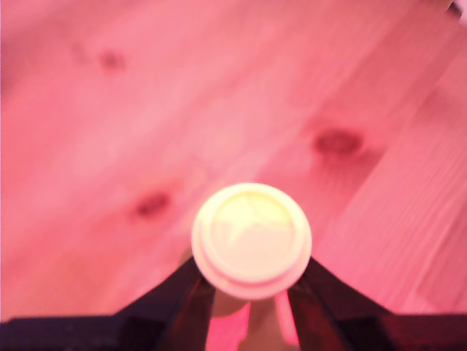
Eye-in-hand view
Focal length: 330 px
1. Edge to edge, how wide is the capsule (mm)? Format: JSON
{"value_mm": 35}
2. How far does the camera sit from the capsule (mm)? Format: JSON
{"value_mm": 94}
